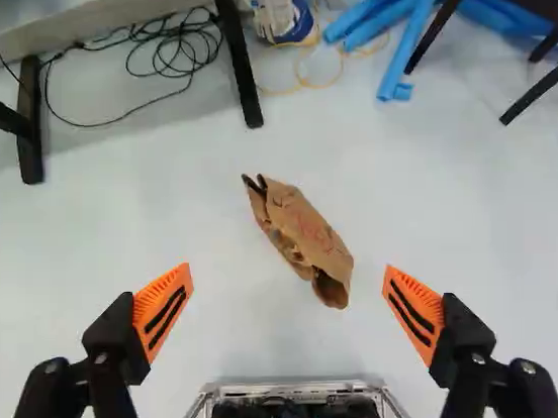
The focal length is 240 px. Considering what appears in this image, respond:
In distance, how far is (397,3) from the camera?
3.179 feet

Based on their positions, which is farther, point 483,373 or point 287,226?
point 287,226

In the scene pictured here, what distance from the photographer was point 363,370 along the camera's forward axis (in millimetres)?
770

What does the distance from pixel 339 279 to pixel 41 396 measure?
52.3 centimetres

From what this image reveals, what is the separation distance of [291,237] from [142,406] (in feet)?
2.57

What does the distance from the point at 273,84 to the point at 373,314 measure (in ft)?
3.15

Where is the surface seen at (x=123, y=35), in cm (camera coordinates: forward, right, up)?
(111.0, -68.5, 76.6)

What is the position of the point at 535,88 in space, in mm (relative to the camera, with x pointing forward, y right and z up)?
(775, 860, 407)

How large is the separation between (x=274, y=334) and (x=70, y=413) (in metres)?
0.79

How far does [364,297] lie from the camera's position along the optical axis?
81.9 centimetres

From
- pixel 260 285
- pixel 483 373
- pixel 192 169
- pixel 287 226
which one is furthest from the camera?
pixel 192 169

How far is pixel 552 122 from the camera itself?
36.54 inches

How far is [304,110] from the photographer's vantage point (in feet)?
3.22

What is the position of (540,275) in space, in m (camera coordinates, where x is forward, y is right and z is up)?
(0.804, 0.934, -0.236)

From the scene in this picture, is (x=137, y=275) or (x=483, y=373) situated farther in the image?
(x=137, y=275)

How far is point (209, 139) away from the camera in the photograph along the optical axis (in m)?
0.97

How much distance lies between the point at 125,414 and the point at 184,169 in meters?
0.95

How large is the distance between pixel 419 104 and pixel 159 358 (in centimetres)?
134.8

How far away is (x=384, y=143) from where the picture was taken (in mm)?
936

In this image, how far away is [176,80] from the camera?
3.419ft

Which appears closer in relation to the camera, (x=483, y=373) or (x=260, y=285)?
(x=483, y=373)

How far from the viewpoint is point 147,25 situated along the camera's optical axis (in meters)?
1.11

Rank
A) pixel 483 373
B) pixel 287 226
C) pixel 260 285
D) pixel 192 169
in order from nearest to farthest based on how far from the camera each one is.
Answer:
pixel 483 373
pixel 287 226
pixel 260 285
pixel 192 169
